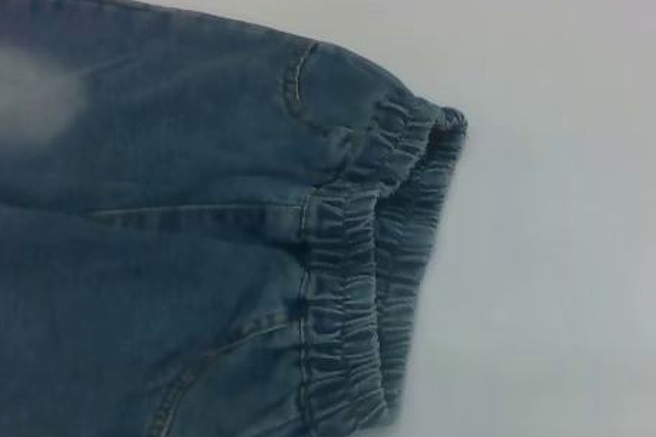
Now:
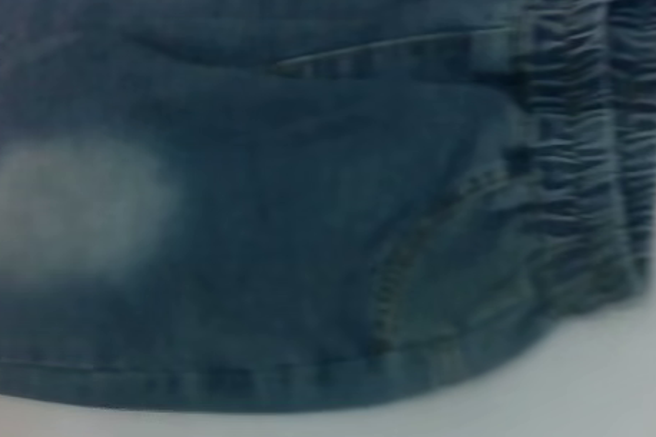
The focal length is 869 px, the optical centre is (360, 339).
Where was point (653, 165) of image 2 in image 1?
[407, 323]
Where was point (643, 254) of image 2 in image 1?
[394, 391]
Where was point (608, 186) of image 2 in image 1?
[368, 335]
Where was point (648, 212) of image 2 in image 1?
[400, 360]
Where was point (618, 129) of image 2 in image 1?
[379, 294]
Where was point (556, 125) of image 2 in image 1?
[330, 283]
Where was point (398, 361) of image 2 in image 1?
out of view
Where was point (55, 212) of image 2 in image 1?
out of view
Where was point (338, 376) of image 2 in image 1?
out of view
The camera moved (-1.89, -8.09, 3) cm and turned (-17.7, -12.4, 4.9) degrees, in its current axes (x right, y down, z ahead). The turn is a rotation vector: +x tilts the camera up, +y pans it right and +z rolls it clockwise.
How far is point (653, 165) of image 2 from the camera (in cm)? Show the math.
Match in image 1: (407, 323)
Lens distortion: small
Corrected for the turn = (407, 323) rotated by (17.7, 12.4, -4.9) degrees = (597, 24)
Disparity in y = 24 - 165 = -141 px
Pixels from centre = 24 - 339 = -315 px
Depth = (focal length * move down - pixels from centre * move ahead) / disparity = (869 * (-8.09) - (-315) * 3) / (-141) = (-7030.21 - (-945)) / (-141) = -6085.21 / (-141) = 43.2 cm
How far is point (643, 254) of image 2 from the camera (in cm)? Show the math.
Match in image 1: (394, 391)
Lens distortion: small
Corrected for the turn = (394, 391) rotated by (17.7, 12.4, -4.9) degrees = (585, 102)
Disparity in y = 102 - 254 = -152 px
Pixels from centre = 102 - 339 = -237 px
Depth = (focal length * move down - pixels from centre * move ahead) / disparity = (869 * (-8.09) - (-237) * 3) / (-152) = (-7030.21 - (-711)) / (-152) = -6319.21 / (-152) = 41.6 cm
